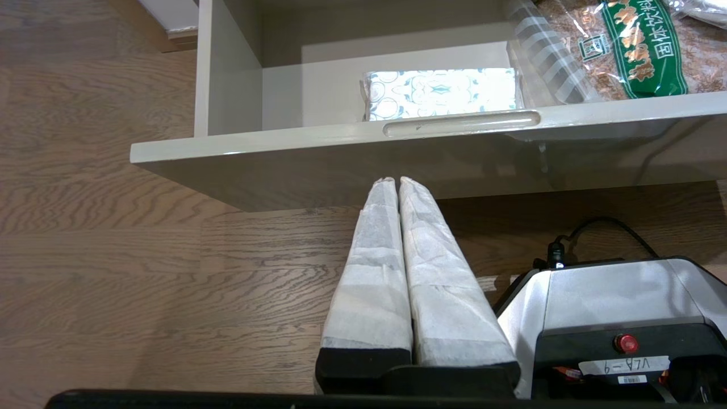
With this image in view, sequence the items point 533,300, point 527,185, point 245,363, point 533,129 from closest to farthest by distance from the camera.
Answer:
point 533,129, point 527,185, point 533,300, point 245,363

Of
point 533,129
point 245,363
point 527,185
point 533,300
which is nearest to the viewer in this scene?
point 533,129

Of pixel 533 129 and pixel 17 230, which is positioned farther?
pixel 17 230

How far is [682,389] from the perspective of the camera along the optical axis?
0.568 metres

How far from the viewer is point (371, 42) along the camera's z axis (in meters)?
0.555

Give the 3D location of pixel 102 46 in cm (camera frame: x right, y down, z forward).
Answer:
(-80.1, -49.3, 110.4)

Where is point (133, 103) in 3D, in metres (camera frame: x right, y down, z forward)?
(-0.669, -0.302, 1.045)

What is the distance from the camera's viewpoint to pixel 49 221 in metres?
1.004

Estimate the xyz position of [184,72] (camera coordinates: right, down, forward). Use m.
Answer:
(-0.521, -0.391, 1.047)

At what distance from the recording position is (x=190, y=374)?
0.869 meters

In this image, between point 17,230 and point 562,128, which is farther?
point 17,230

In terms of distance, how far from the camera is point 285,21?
576 millimetres

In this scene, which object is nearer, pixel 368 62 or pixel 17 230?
pixel 368 62

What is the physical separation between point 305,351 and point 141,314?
43.1 centimetres

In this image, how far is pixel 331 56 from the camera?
0.558 meters

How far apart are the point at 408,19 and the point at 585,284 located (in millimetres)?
499

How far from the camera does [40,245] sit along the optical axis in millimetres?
998

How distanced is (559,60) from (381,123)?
299 mm

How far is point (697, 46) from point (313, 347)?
2.746ft

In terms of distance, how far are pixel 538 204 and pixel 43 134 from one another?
137.1cm

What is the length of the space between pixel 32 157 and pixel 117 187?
309mm

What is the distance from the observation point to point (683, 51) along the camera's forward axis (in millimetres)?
454

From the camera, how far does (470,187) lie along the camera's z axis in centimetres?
44.1
